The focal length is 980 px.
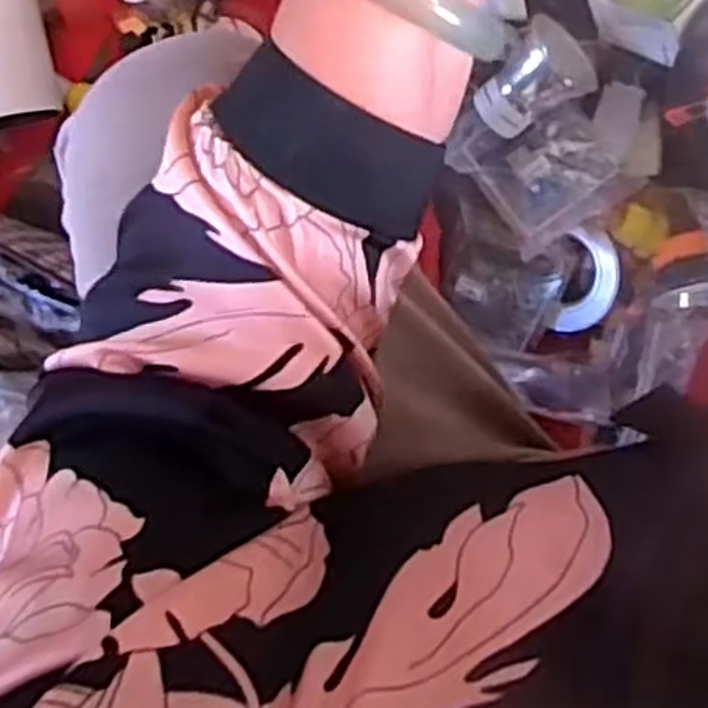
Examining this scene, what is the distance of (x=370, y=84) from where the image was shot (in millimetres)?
290

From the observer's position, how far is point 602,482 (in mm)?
330

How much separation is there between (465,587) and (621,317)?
53.5 centimetres

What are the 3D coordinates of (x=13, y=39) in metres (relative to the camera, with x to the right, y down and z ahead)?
(-0.284, -0.262, 0.797)

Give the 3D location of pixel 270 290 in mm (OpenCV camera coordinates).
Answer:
(-27, -21, 313)

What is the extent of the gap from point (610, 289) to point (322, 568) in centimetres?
52.6

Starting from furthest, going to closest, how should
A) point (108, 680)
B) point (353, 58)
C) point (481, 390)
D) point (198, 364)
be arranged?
point (481, 390) > point (198, 364) > point (353, 58) > point (108, 680)

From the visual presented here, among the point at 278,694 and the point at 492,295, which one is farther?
the point at 492,295

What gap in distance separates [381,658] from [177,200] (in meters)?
0.15

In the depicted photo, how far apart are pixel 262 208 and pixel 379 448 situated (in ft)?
0.59

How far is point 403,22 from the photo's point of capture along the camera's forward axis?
286 millimetres

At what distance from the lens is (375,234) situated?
1.032 ft

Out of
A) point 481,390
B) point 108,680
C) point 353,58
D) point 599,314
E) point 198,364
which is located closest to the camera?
point 108,680

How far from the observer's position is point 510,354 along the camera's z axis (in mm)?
818

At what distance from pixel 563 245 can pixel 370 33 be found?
0.54 meters

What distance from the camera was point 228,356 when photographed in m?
0.32

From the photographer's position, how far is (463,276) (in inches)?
32.02

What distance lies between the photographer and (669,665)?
0.26 m

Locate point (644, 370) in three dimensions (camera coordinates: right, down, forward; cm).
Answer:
(23.2, 1.2, 78.2)

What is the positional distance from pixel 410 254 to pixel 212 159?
0.247ft

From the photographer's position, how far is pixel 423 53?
0.973ft

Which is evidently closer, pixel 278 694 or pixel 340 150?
pixel 278 694

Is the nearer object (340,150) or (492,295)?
(340,150)
